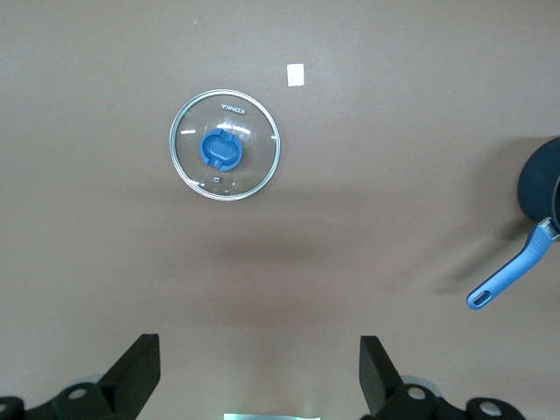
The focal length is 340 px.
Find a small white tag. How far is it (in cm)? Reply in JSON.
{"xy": [297, 75], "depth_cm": 50.8}
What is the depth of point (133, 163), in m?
0.536
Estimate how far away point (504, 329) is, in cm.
63.0
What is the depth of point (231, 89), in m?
0.511
